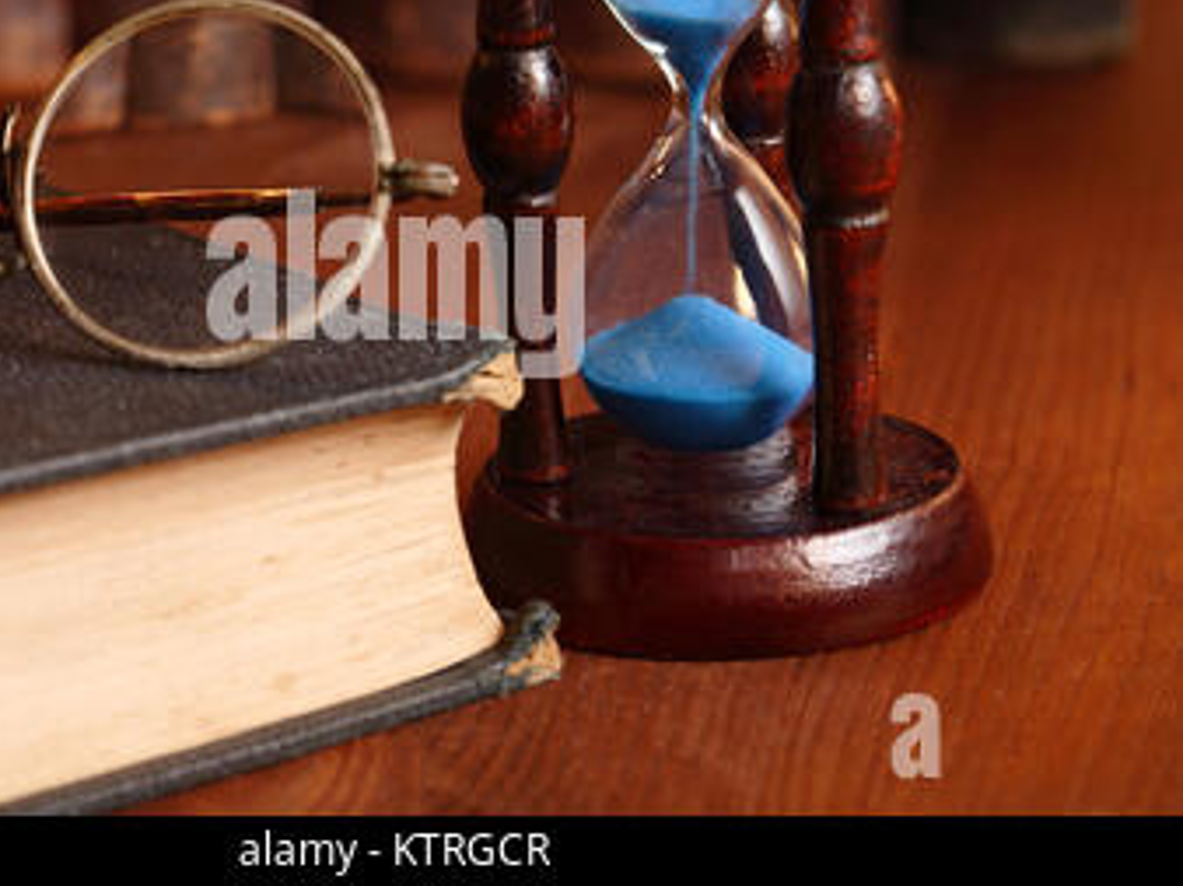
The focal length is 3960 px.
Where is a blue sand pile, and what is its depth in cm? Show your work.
Position in the image: (698, 376)
Endpoints: (582, 365), (810, 386)
Apparent size = √((810 − 582)² + (386 − 365)²) = 229 px
Actual size ≈ 2.6 cm
Distance from the camera = focal length × actual size ÷ apparent size = 3960 × 2.6 ÷ 229 = 45.0 cm
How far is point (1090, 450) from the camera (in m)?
0.505
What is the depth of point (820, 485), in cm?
43.4
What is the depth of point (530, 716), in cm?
41.9
